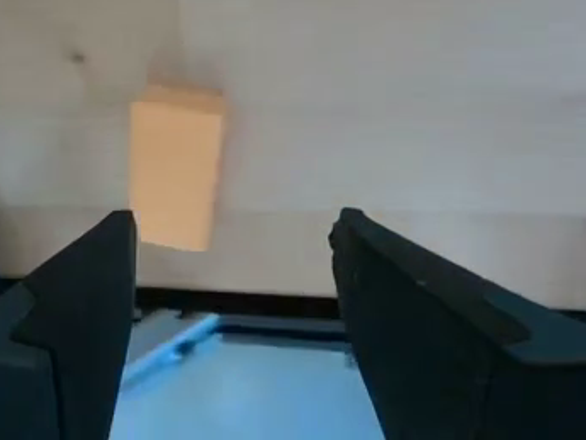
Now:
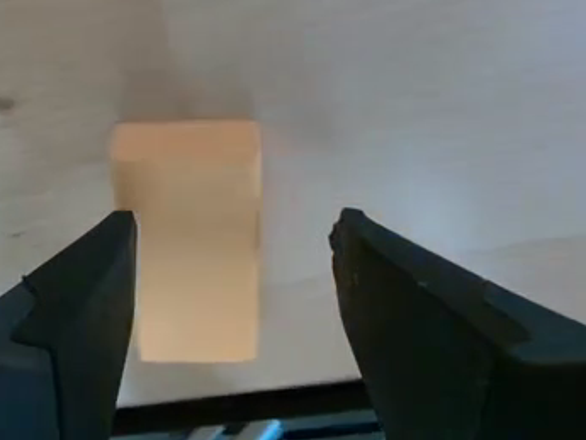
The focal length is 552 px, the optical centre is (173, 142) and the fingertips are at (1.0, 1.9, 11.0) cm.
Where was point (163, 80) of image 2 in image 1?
[177, 58]
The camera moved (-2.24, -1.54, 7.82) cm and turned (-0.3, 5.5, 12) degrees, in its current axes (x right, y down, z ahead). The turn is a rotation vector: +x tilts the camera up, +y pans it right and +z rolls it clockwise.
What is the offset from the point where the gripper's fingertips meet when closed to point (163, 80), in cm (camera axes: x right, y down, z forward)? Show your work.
In image 1: (177, 58)
Lens distortion: small
Without the rotation = (177, 58) rotated by (0.3, -5.5, -12) degrees = (106, 61)
Disparity in x = 106 - 163 = -57 px
Pixels from centre = 106 - 173 = -67 px
Depth = (focal length · move right - pixels from centre · move ahead) / disparity = (552 · (-2.24) - (-67) · 7.82) / (-57) = (-1236.48 - (-523.94)) / (-57) = -712.54 / (-57) = 12.5 cm
Right of the camera = (x - centre x) · depth / focal length = (163 - 173) · 12.5 / 552 = -0.2 cm
Down from the camera = (y - centre y) · depth / focal length = (80 - 142) · 12.5 / 552 = -1.4 cm
From the fingertips = (right, down, depth) - fingertips = (-0.2, -1.4, 12.5) - (1.0, 1.9, 11.0) = (-1.2, -3.3, 1.5) cm
Would closing now pinch that exact spot? no
